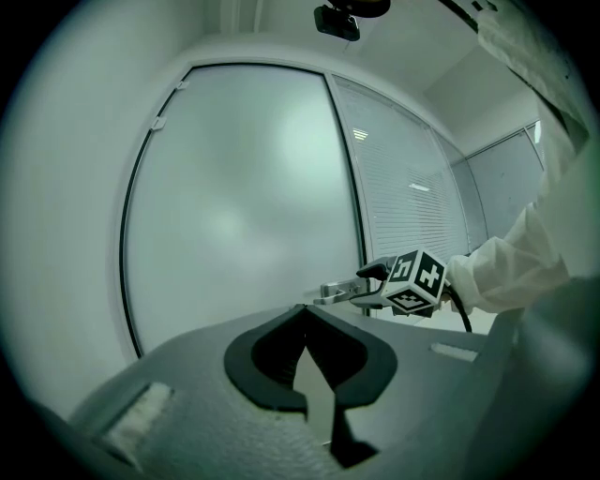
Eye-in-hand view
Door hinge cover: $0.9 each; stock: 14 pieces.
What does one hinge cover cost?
$0.9
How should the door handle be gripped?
Grip the lever firmly but gently, and don't force it if it resists.
Estimate how far from the lens the point at 177,232 is. (in inches)
13.9
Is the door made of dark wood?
No, the door is a pale frosted panel with a thin dark edge.
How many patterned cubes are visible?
Just one
How far is the handle at 333,292 from where the picture was taken (inches)?
17.9
Find the depth of the point at 247,240. (in inches)
16.2
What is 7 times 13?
7 times 13 is 91.
Distance, the handle at 333,292 to the point at 247,240 (inches)?
12.7
